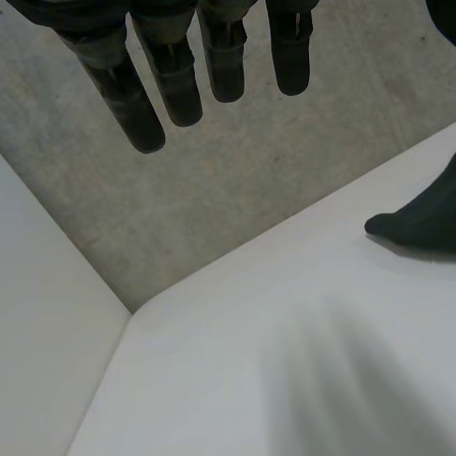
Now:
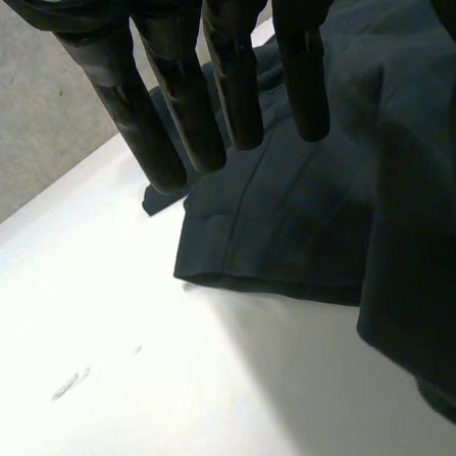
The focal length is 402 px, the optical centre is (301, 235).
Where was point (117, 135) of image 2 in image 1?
[316, 204]
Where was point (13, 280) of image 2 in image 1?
[223, 360]
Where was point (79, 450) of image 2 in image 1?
out of view
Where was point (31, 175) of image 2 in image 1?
[231, 232]
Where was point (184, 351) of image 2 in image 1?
out of view
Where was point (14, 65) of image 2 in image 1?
[244, 131]
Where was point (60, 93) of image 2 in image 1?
[275, 159]
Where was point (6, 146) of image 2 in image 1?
[218, 202]
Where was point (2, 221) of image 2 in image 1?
[197, 270]
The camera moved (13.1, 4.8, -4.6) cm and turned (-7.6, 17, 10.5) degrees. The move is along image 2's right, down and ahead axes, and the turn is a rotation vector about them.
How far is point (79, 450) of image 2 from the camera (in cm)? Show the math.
In image 1: out of view, so can't triangulate
Depth: about 20.3 cm
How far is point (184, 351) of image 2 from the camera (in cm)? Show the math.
In image 1: out of view, so can't triangulate
Depth: about 21.4 cm
